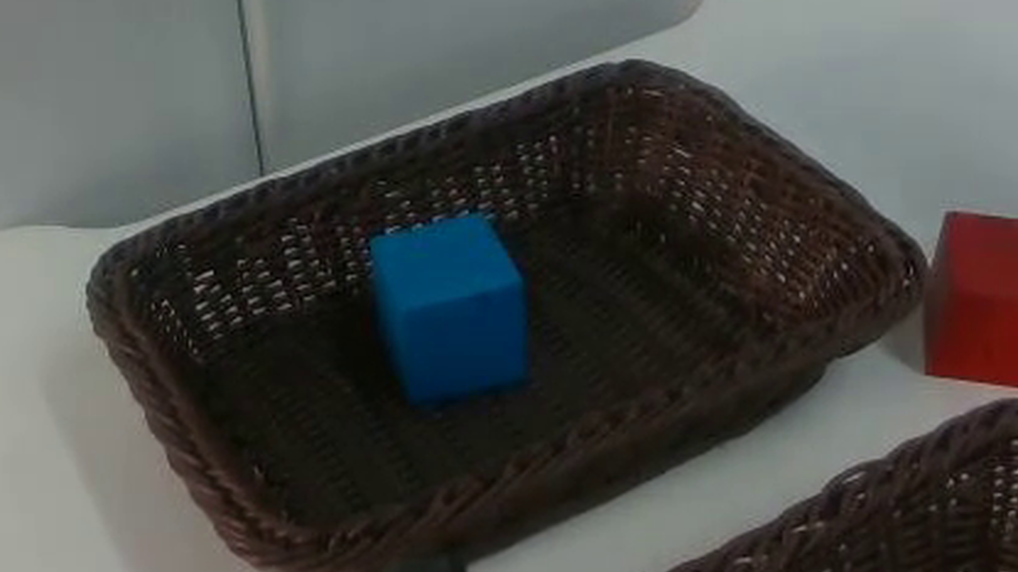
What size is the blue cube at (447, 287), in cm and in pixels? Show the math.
True size ≈ 7.1 cm
Endpoints: (431, 221), (475, 395)
Size in the image = √((475 - 431)² + (395 - 221)²) = 179 px
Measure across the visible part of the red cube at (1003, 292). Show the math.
True size ≈ 6.7 cm
Endpoints: (993, 382), (1013, 219)
Size in the image = √((1013 - 993)² + (382 - 219)²) = 164 px
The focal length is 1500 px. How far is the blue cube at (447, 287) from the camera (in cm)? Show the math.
Depth = focal length × true size / size in the image = 1500 × 7.1 / 179 = 59.5 cm
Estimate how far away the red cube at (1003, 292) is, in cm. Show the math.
Depth = focal length × true size / size in the image = 1500 × 6.7 / 164 = 61.3 cm
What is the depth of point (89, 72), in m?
0.701
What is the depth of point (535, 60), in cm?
83.4
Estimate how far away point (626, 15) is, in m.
0.849
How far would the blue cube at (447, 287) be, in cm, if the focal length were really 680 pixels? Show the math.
Depth = focal length × true size / size in the image = 680 × 7.1 / 179 = 27.0 cm
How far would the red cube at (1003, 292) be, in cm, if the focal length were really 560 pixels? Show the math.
Depth = focal length × true size / size in the image = 560 × 6.7 / 164 = 22.9 cm
